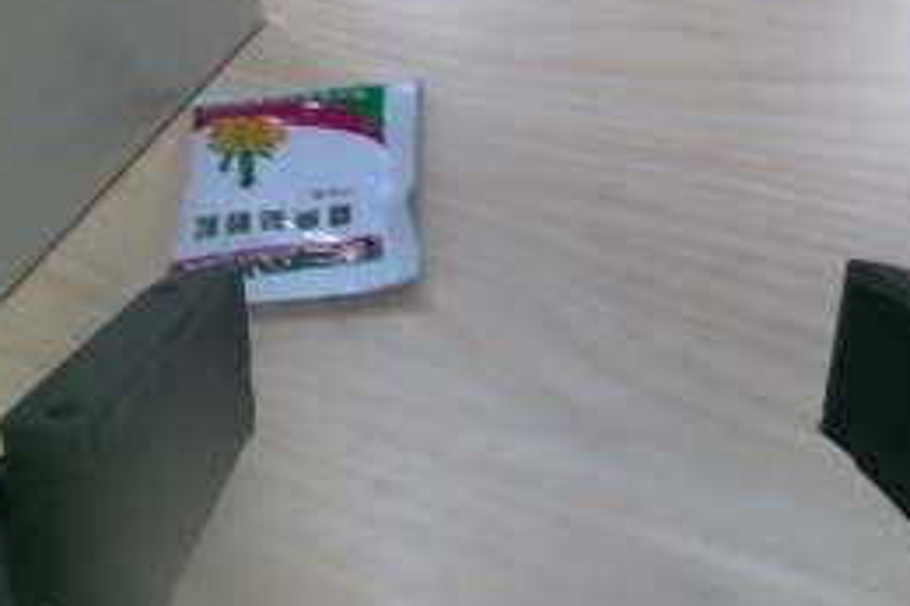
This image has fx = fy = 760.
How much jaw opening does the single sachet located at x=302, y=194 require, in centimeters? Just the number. 6.5
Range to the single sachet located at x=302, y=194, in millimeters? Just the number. 208
